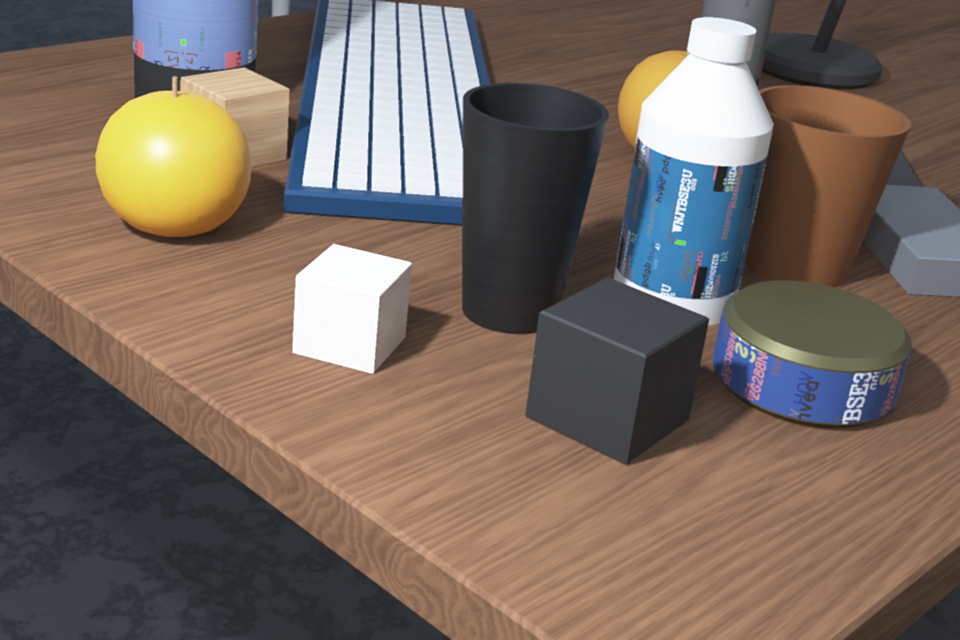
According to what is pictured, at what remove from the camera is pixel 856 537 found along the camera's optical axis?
517mm

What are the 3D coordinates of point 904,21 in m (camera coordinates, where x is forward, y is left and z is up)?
(1.328, -0.419, 0.295)

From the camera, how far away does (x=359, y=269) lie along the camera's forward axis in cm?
59.5

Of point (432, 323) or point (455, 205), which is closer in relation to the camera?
point (432, 323)

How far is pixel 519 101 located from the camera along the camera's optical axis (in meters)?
0.642

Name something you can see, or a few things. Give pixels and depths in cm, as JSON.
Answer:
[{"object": "block", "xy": [615, 368], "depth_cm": 53.4}, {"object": "can", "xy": [811, 353], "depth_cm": 57.6}]

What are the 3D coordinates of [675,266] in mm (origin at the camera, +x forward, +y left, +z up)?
(653, -95, 26)

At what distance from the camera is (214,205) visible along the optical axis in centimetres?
67.1

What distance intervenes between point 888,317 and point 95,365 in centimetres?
36.5

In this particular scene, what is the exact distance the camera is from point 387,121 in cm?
84.7

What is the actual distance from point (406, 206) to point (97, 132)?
0.706 feet

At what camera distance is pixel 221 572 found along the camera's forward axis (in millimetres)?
1415

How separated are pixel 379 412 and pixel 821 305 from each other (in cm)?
21.3

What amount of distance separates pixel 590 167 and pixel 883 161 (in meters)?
0.175

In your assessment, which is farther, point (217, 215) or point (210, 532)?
point (210, 532)

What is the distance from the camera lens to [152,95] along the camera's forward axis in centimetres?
67.7

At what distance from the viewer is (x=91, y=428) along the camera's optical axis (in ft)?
5.359

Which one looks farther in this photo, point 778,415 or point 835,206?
point 835,206
